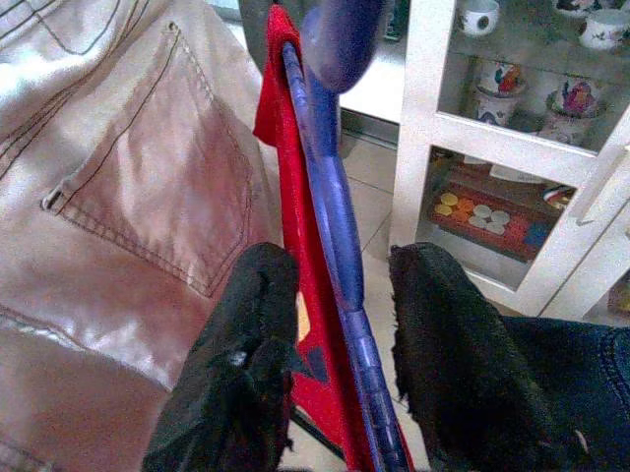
The scene depth at point <536, 155> is 586 millimetres.
The scene depth at point <58, 249> is 204 millimetres.
The scene depth at point <578, 223> is 605 millimetres.
The scene depth at point <587, 155> is 541 millimetres.
The scene depth at point <11, 188> is 183 millimetres.
The scene depth at point <478, 294> is 76 millimetres.
The estimated depth of point <357, 252> from the camera is 96 millimetres.
